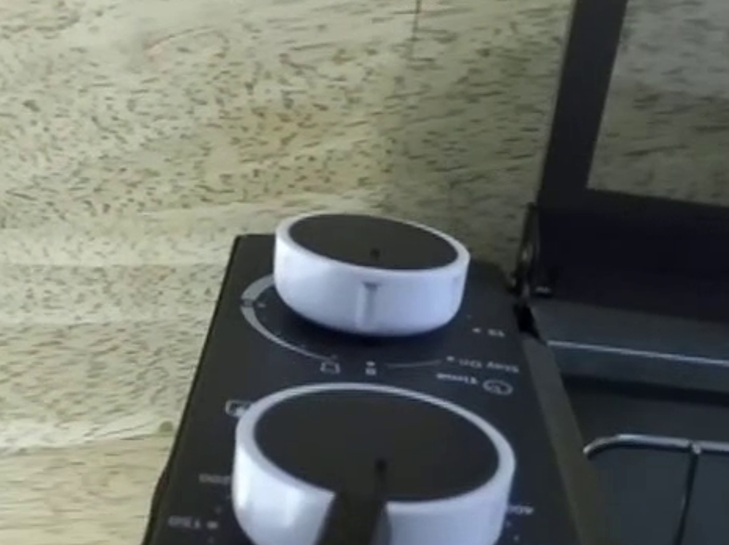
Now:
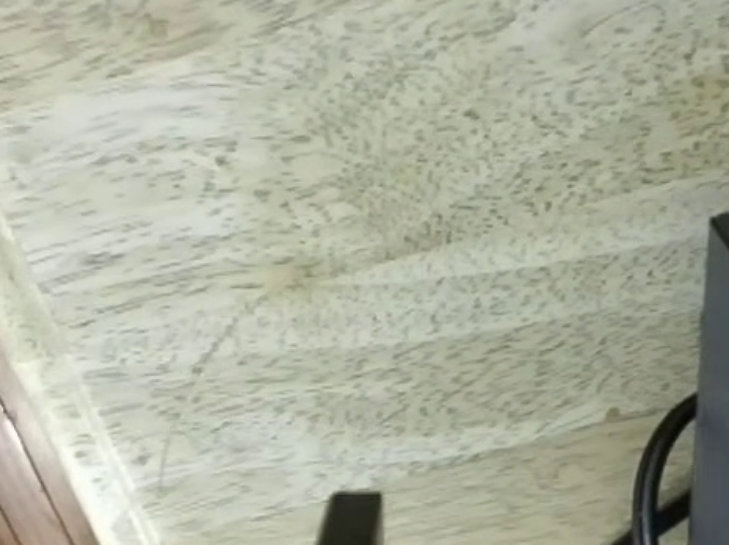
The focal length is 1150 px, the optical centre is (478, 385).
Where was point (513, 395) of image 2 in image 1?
[63, 393]
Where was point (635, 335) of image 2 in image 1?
[191, 352]
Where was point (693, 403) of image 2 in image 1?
hidden
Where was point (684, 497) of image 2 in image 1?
hidden
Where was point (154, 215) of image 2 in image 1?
out of view
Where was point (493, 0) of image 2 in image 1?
out of view
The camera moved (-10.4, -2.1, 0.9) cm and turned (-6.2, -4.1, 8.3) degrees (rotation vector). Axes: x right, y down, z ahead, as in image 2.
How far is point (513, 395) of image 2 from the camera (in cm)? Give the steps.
Match in image 1: (63, 393)
Lens distortion: small
With the camera's turn undone = (63, 393) rotated by (6.2, 4.1, -8.3) degrees = (149, 323)
Shift in x = 149 - 513 = -364 px
Pixels from centre = 149 - 478 = -329 px
Depth = (focal length * move right - pixels from centre * move ahead) / shift = (1150 * (-10.4) - (-329) * 0.9) / (-364) = (-11960 - (-296.1)) / (-364) = -11663.9 / (-364) = 32.0 cm
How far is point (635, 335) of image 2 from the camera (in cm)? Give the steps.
Match in image 1: (191, 352)
Lens distortion: small
With the camera's turn undone = (191, 352) rotated by (6.2, 4.1, -8.3) degrees = (264, 264)
Shift in x = 264 - 635 = -371 px
Pixels from centre = 264 - 478 = -214 px
Depth = (focal length * move right - pixels from centre * move ahead) / shift = (1150 * (-10.4) - (-214) * 0.9) / (-371) = (-11960 - (-192.6)) / (-371) = -11767.4 / (-371) = 31.7 cm
